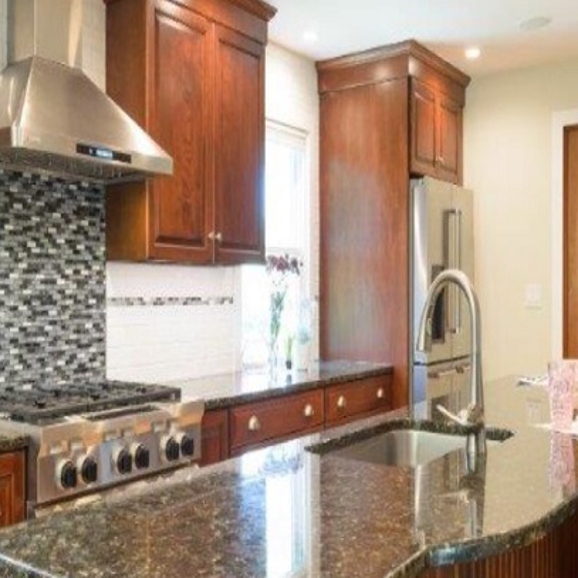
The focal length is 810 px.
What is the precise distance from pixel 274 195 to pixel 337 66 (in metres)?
0.83

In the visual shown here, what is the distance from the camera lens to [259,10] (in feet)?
13.4

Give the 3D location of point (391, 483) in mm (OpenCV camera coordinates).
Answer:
(200, 384, 1571)

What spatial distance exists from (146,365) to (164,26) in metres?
1.44

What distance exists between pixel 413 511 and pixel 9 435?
1.33 m

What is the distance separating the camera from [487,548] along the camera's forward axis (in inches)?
46.8

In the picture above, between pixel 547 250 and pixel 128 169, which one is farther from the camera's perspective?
pixel 547 250

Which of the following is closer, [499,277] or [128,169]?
[128,169]

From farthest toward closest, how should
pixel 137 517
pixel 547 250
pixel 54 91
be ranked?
pixel 547 250
pixel 54 91
pixel 137 517

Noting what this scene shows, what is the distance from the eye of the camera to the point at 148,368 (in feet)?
12.1

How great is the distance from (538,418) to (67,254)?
192 centimetres

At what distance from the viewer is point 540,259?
5268 millimetres

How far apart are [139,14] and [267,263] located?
4.91 ft

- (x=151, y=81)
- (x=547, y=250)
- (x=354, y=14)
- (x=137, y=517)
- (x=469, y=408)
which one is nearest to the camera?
(x=137, y=517)

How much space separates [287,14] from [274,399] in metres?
1.99

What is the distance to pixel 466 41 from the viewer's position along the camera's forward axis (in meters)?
4.81

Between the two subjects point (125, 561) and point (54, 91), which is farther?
point (54, 91)

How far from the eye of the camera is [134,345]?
361 centimetres

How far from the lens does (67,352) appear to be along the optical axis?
3.24 metres

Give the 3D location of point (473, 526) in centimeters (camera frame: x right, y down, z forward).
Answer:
(29, 38, 126)

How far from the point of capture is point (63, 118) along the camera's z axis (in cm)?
281

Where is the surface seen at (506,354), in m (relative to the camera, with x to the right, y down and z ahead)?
(1.41, 0.44, 5.38)

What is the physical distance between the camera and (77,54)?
323 cm
